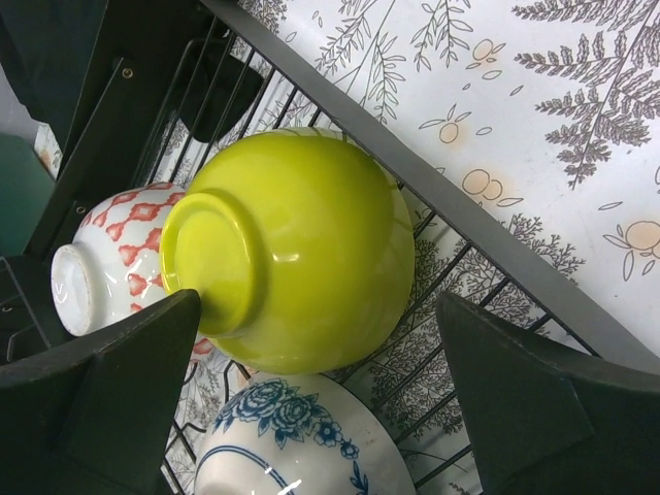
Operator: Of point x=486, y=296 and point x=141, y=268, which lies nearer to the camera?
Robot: point x=486, y=296
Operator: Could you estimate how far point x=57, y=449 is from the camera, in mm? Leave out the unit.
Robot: 71
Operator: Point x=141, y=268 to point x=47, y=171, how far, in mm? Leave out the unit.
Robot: 300
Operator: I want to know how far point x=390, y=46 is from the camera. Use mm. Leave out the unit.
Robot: 183
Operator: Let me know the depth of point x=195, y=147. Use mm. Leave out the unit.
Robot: 269
